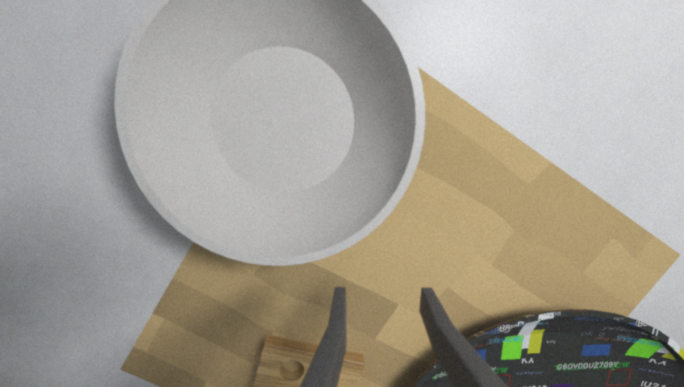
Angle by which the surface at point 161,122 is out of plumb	35 degrees
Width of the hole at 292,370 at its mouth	1.8cm
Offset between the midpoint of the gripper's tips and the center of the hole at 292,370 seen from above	10.8cm
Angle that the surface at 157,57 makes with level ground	60 degrees
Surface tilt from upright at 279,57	90 degrees
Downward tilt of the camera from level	76 degrees
